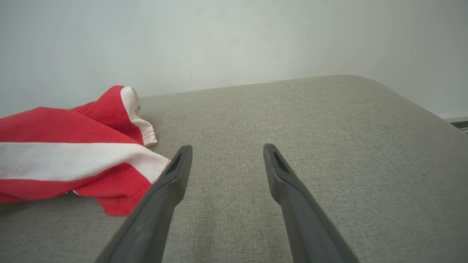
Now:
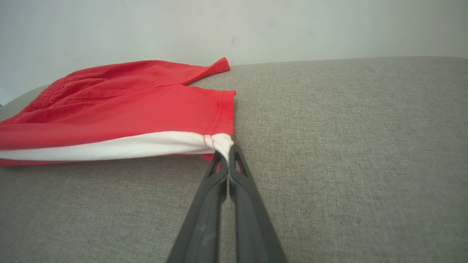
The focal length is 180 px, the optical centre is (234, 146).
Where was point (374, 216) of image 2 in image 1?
[290, 155]
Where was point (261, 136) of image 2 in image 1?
[222, 127]
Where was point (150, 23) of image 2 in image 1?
[118, 60]
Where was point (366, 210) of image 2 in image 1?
[286, 154]
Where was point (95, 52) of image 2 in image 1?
[59, 86]
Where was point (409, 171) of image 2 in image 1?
[308, 133]
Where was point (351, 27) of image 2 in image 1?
[277, 61]
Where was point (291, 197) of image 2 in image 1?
[245, 154]
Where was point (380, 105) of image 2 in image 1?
[293, 104]
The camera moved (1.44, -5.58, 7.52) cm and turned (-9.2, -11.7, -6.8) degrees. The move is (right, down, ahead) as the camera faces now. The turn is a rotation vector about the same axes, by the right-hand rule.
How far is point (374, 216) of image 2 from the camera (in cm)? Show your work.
In image 1: (290, 155)
Lens distortion: small
With the camera's turn undone = (290, 155) rotated by (9.2, 11.7, 6.8) degrees = (334, 135)
Shift in y = 135 - 216 = -81 px
Pixels from centre = 135 - 146 = -11 px
Depth = (focal length × move down - pixels from centre × move ahead) / shift = (180 × (-5.58) - (-11) × 7.52) / (-81) = (-1004.4 - (-82.72)) / (-81) = -921.68 / (-81) = 11.4 cm
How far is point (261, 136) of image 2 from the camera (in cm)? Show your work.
In image 1: (222, 127)
Lens distortion: small
With the camera's turn undone = (222, 127) rotated by (9.2, 11.7, 6.8) degrees = (263, 98)
Shift in y = 98 - 136 = -38 px
Pixels from centre = 98 - 146 = -48 px
Depth = (focal length × move down - pixels from centre × move ahead) / shift = (180 × (-5.58) - (-48) × 7.52) / (-38) = (-1004.4 - (-360.96)) / (-38) = -643.44 / (-38) = 16.9 cm
